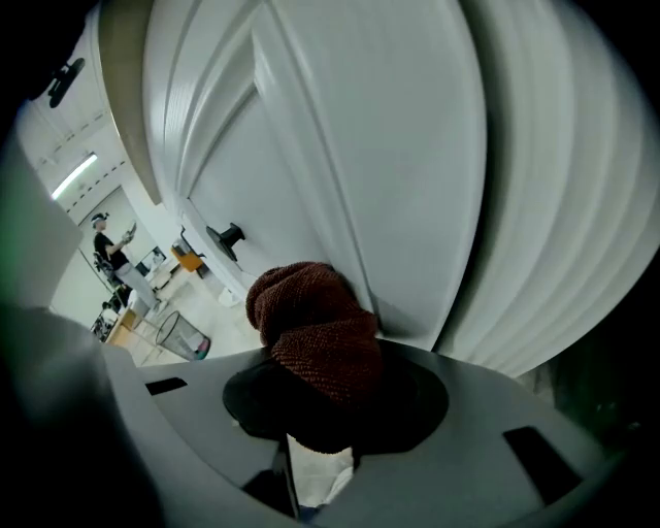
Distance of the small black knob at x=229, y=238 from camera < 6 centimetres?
no

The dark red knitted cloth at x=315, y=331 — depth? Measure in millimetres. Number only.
71

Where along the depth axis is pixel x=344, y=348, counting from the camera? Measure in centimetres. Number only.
6.8

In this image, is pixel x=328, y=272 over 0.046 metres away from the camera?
yes

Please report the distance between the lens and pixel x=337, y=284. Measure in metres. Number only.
0.084

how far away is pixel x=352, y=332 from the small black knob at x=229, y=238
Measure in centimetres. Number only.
11.2

